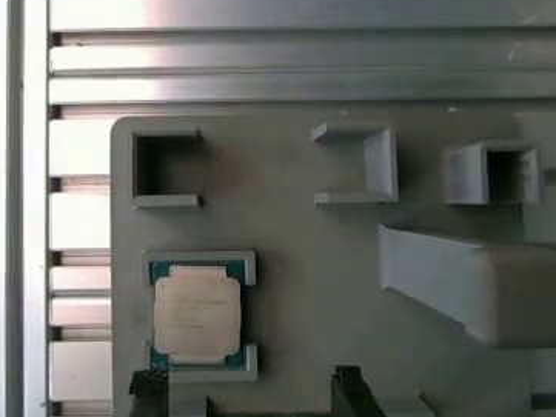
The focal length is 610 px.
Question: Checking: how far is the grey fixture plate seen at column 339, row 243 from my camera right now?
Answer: 33.0 centimeters

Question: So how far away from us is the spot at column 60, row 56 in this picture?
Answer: 32.0 centimeters

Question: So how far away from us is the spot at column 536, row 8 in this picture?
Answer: 34.3 centimeters

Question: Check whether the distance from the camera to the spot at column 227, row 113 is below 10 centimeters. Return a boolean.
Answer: False

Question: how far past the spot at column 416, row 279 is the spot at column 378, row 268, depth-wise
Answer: 5.0 centimeters

